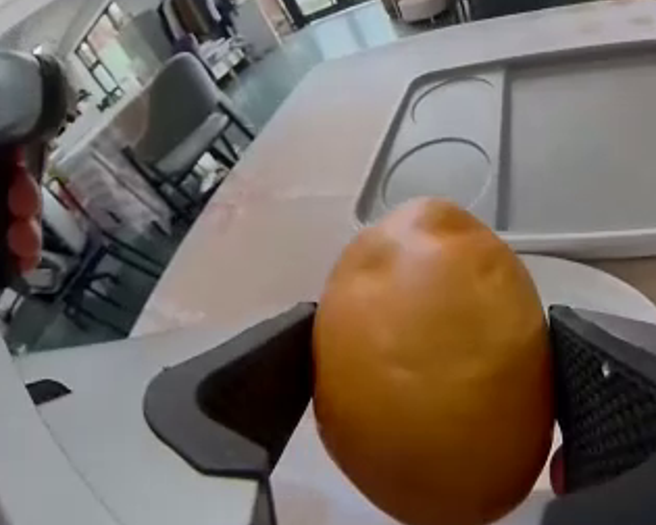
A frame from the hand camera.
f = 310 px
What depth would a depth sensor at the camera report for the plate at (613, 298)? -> Around 0.4 feet
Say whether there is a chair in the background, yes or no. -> Yes, there is.
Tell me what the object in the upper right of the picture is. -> It is a grey tray with round and rectangular recesses.
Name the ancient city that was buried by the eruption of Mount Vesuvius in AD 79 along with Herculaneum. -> Pompeii
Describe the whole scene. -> A dark two-jawed gripper holds a rounded, orange-brown item that looks like a piece of food above a pale table. A grey tray with compartments and part of a white plate lie behind it. In the background there are grey chairs and clothes hanging in a room with windows.
